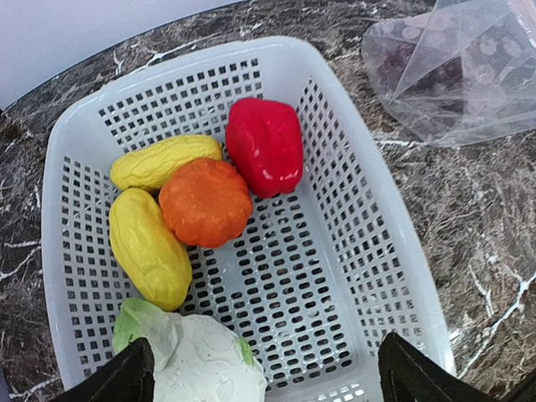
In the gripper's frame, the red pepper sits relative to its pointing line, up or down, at 4.1 centimetres up.
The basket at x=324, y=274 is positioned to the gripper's right.
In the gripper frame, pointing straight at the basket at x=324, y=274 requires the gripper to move down.
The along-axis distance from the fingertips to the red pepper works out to 18.4 centimetres.
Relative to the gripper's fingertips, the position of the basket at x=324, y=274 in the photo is higher.
